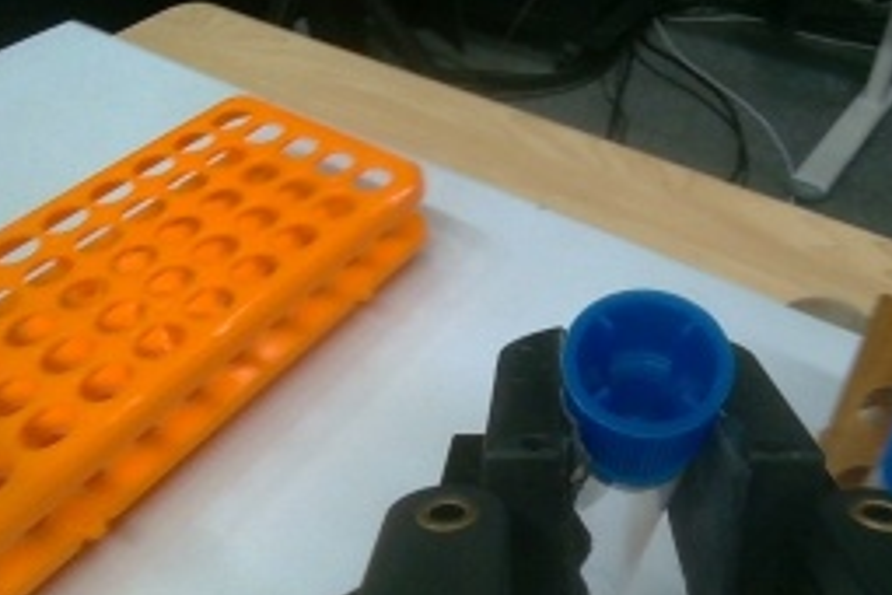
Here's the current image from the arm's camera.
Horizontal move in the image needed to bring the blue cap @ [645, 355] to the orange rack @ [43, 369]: left.
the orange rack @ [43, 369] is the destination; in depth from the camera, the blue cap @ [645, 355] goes farther
